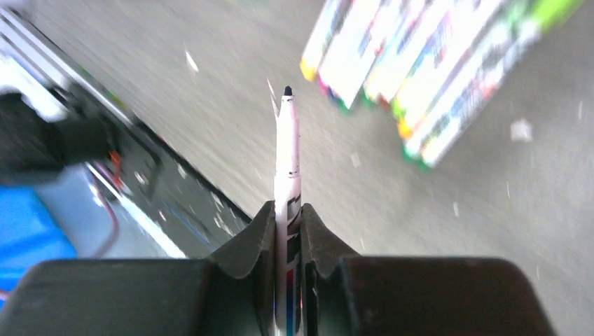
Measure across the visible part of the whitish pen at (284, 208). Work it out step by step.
True size ≈ 1.0 cm
Edge pixels: (275, 209), (301, 208)
Size in pixels = √((301 - 275)² + (209 - 208)²) = 26 px
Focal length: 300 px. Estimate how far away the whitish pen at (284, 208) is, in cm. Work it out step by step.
Distance from the camera = focal length · true size / size in pixels = 300 · 1.0 / 26 = 11.5 cm
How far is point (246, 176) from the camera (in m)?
0.30
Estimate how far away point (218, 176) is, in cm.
31.8
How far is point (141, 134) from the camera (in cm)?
36.8
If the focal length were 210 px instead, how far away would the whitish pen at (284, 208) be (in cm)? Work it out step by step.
Distance from the camera = focal length · true size / size in pixels = 210 · 1.0 / 26 = 8.1 cm
